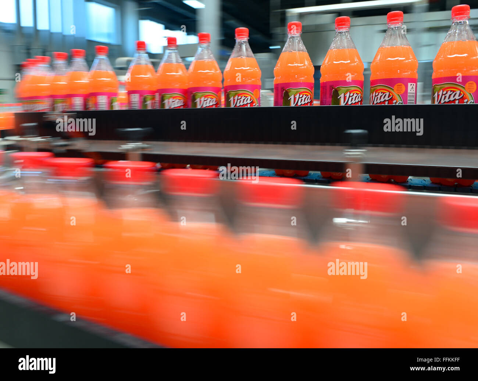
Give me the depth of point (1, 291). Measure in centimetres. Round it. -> ~97 cm
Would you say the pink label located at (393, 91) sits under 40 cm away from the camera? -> Nope
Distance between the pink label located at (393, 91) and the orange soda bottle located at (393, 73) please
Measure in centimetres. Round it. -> ~8 cm
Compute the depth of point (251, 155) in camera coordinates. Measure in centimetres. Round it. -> ~92 cm
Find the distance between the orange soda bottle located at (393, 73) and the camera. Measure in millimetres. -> ~922 mm
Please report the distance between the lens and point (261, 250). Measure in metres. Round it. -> ~0.85 m
